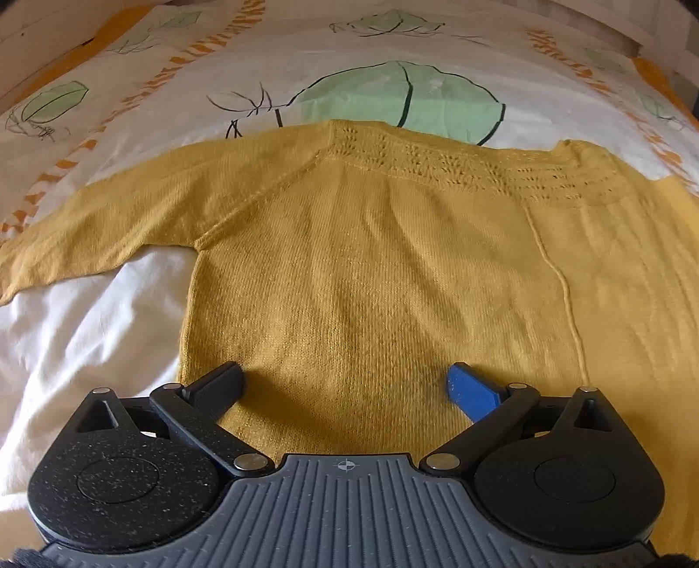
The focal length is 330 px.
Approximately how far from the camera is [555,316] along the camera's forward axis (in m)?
0.140

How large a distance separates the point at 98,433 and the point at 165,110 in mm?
406

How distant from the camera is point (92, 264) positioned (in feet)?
0.563

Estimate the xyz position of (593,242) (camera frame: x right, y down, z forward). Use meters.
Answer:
(0.161, -0.032, 0.165)

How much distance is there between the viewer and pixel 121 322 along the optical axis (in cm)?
14.4

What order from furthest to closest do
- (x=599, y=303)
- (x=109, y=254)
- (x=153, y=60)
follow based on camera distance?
(x=153, y=60) → (x=109, y=254) → (x=599, y=303)

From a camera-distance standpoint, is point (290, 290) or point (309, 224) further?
point (309, 224)

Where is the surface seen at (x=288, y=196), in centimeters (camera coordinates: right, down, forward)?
(-3.7, -6.2, 20.4)

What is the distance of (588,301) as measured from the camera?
0.142 m

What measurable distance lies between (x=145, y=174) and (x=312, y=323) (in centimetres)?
21.0

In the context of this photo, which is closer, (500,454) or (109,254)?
(500,454)

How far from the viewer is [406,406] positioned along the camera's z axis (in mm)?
124

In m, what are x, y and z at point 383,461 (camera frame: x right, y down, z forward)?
(0.008, 0.036, 0.063)

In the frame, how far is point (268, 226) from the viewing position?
0.613 feet

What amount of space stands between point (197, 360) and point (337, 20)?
832 millimetres

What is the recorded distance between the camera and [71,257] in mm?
173

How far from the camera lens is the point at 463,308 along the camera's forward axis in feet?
0.485

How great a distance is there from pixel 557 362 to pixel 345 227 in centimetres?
13.4

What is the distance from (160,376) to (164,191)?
0.144 m

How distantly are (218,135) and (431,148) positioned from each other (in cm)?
19.1

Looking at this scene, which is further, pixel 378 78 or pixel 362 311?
pixel 378 78

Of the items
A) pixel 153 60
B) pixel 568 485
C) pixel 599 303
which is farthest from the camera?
pixel 153 60

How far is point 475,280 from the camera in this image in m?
0.157
